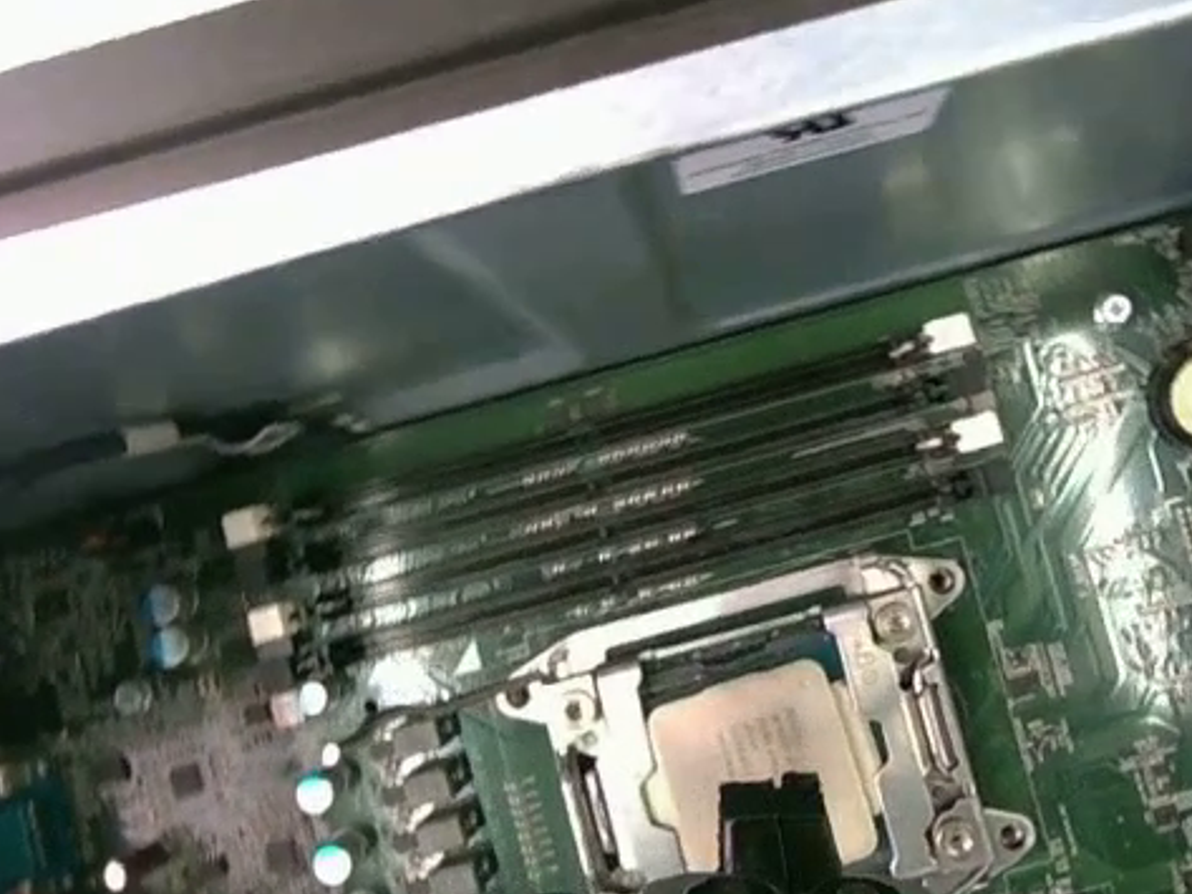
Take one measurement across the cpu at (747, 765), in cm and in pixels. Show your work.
True size ≈ 4.5 cm
Endpoints: (655, 770), (874, 759)
Size in pixels = √((874 − 655)² + (770 − 759)²) = 219 px
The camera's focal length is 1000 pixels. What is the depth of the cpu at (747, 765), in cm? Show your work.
Depth = focal length × true size / size in pixels = 1000 × 4.5 / 219 = 20.5 cm
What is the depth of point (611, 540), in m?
0.215
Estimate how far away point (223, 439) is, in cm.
19.1
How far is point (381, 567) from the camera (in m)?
0.215
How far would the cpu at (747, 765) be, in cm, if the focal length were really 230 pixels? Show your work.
Depth = focal length × true size / size in pixels = 230 × 4.5 / 219 = 4.7 cm
